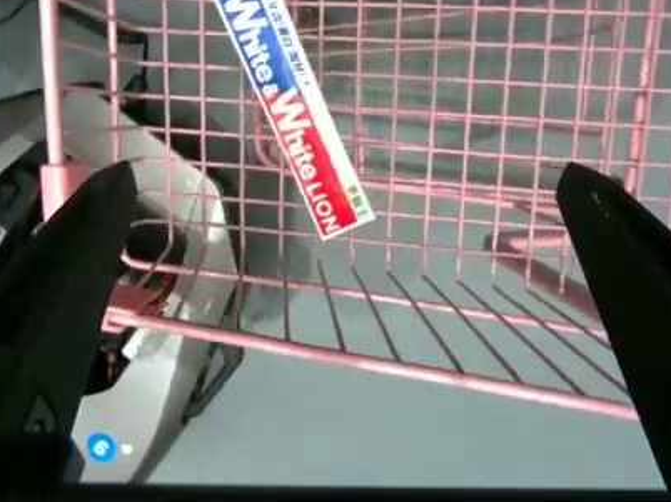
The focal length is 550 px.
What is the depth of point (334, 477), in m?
1.008
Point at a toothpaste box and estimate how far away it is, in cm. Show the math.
Location: (277, 69)
Edges: (246, 72), (301, 48)
Size in the image = √((301 - 246)² + (72 - 48)²) = 60 px
Real size ≈ 3.3 cm
Depth = focal length · real size / size in the image = 550 · 3.3 / 60 = 30.2 cm
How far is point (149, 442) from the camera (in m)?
0.798
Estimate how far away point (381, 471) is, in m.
0.996
